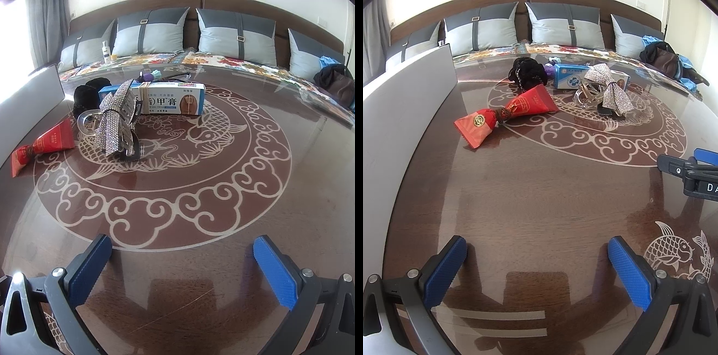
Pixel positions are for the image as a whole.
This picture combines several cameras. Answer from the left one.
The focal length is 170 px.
**Question:** Please give distance of the rhinestone bow clip at 112,120 from the red tube at 48,142.
A: 0.07 metres
B: 0.11 metres
**Answer:** B

**Question:** What is the distance between the camera and the black scrunchie at 89,95?
A: 0.20 metres
B: 0.13 metres
C: 0.33 metres
D: 0.08 metres
**Answer:** A

**Question:** which is nearer, the rhinestone bow clip at 112,120 or the red tube at 48,142
A: the rhinestone bow clip
B: the red tube
**Answer:** A

**Question:** Estimate the camera's range to the spot at pixel 256,286.
A: 0.09 metres
B: 0.05 metres
**Answer:** A

**Question:** distance from the black scrunchie at 89,95 to the spot at pixel 256,286?
A: 0.16 metres
B: 0.29 metres
**Answer:** B

**Question:** Tell me the distance from the viewpoint to the spot at pixel 140,193.
A: 0.14 metres
B: 0.07 metres
**Answer:** A

**Question:** Say the depth of the spot at pixel 188,199.
A: 0.13 metres
B: 0.04 metres
C: 0.07 metres
**Answer:** A

**Question:** The spot at pixel 247,64: less than 1.7 metres from camera?
A: Yes
B: No
**Answer:** A

